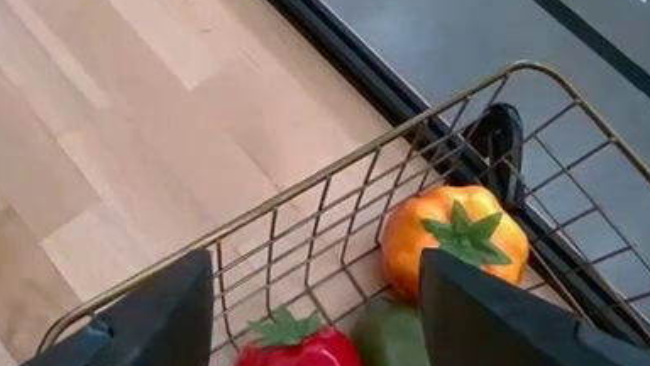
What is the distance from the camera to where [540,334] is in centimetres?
7.3

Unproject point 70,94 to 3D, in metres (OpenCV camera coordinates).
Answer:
(-0.178, -0.062, 0.368)

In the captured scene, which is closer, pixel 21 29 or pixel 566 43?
pixel 21 29

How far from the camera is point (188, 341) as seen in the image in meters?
0.082

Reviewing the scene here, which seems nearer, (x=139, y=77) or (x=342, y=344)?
(x=342, y=344)

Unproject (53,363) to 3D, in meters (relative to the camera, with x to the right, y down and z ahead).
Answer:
(-0.032, 0.021, 0.061)

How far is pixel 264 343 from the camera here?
285 mm

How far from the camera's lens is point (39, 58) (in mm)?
373

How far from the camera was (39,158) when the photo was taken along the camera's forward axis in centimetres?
34.5

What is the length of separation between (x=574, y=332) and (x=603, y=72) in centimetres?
172.1

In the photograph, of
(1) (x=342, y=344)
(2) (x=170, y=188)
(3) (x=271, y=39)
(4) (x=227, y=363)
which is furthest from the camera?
(3) (x=271, y=39)

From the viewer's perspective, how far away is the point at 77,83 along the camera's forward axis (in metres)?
0.372

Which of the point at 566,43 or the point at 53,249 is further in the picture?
the point at 566,43

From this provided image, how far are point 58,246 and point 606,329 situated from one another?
357 millimetres

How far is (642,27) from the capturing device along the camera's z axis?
1701mm

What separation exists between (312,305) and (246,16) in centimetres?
22.6

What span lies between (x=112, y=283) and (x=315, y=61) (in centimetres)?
21.9

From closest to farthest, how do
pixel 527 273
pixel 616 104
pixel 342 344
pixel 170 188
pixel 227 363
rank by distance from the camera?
pixel 342 344 → pixel 227 363 → pixel 170 188 → pixel 527 273 → pixel 616 104

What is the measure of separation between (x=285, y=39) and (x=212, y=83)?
0.069m

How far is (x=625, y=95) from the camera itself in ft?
5.194

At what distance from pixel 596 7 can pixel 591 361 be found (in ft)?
6.139

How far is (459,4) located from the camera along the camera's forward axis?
1594 mm

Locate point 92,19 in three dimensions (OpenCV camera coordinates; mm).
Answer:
(-173, -122, 395)
